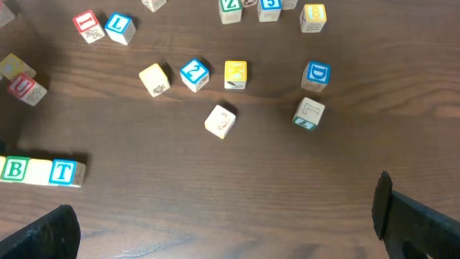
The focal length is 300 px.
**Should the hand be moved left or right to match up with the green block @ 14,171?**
Left.

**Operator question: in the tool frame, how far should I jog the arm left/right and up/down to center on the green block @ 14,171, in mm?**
257mm to the left, 143mm down.

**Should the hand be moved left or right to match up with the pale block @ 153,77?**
Left.

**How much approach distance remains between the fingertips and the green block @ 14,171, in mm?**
228mm.

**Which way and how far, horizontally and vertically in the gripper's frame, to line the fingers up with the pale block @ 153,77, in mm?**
93mm to the left, 49mm down.

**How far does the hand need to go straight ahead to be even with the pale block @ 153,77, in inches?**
12.5in.

